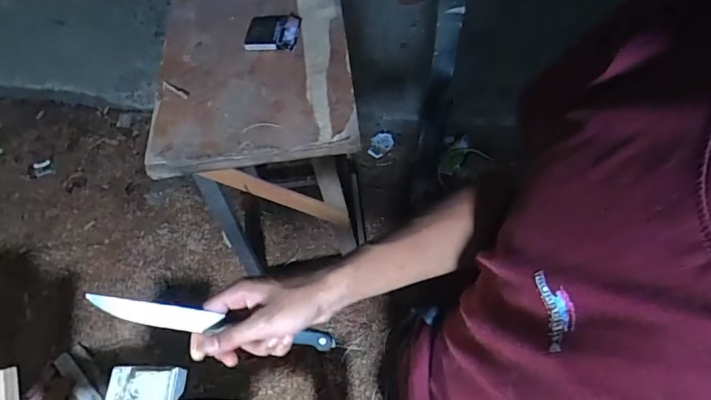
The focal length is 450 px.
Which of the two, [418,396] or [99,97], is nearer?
[418,396]

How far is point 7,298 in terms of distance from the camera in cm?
162.3

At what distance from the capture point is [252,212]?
65.19 inches

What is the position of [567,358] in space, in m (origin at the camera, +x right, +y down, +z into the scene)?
(0.112, 0.084, 0.235)

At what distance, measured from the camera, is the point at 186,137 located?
764mm

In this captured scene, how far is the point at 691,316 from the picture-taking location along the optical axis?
180mm

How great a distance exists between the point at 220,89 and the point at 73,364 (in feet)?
3.700

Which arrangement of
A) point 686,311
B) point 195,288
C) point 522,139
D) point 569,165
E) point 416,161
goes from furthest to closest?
point 522,139, point 416,161, point 195,288, point 569,165, point 686,311

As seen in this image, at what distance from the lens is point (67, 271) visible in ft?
5.460

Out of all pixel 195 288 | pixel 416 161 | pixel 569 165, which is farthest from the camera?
pixel 416 161

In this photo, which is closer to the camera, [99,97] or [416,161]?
[416,161]

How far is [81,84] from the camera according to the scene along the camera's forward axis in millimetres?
1989

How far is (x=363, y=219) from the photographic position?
1.654m

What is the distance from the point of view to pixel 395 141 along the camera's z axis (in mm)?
1887

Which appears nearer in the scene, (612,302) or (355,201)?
(612,302)

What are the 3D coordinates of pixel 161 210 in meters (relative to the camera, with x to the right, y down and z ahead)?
(-0.770, 0.041, 1.770)

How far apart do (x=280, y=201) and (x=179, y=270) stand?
0.781 m

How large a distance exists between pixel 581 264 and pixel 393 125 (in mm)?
1682

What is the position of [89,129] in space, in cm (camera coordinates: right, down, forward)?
(-123.8, -33.1, 207.4)

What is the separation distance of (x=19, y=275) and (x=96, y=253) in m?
0.277

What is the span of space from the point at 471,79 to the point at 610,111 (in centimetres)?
192.5

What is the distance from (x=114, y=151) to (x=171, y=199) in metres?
0.467

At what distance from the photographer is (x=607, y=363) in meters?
0.212
